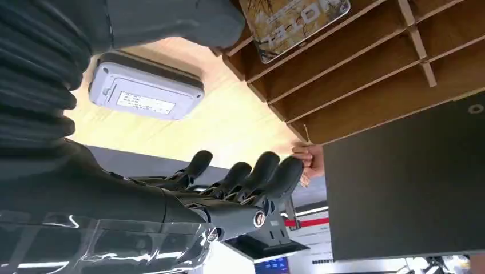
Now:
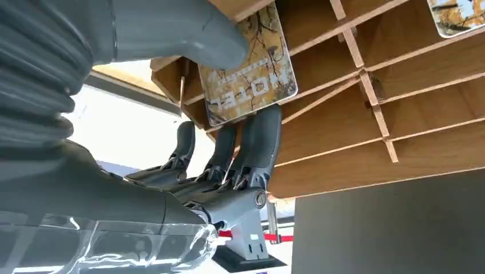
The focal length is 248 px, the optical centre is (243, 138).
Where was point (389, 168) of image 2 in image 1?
[427, 93]
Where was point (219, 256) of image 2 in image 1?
[242, 245]
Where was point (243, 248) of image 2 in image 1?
[265, 235]
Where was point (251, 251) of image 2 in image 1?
[273, 237]
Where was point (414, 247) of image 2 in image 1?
[455, 177]
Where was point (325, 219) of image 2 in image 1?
[359, 169]
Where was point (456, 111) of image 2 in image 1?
out of view
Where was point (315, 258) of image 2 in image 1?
[355, 205]
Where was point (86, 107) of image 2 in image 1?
[115, 88]
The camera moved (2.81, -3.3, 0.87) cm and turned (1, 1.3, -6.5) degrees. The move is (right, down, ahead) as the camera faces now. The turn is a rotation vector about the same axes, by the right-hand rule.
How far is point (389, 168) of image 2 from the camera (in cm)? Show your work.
Match in image 1: (427, 93)
Lens distortion: small
With the camera's turn undone = (427, 93) rotated by (-1, -1.3, 6.5) degrees = (422, 119)
Parallax in y = 119 − 168 = -49 px
Pixels from centre = 119 − 138 = -19 px
Depth = (focal length × move down − pixels from centre × move ahead) / parallax = (248 × (-3.3) − (-19) × 0.87) / (-49) = (-818.4 − (-16.53)) / (-49) = -801.87 / (-49) = 16.4 cm
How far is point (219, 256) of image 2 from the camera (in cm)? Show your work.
Match in image 1: (242, 245)
Lens distortion: small
With the camera's turn undone = (242, 245) rotated by (-1, -1.3, 6.5) degrees = (224, 249)
Parallax in y = 249 − 256 = -7 px, too small to triangulate
Depth ≈ 138.8 cm
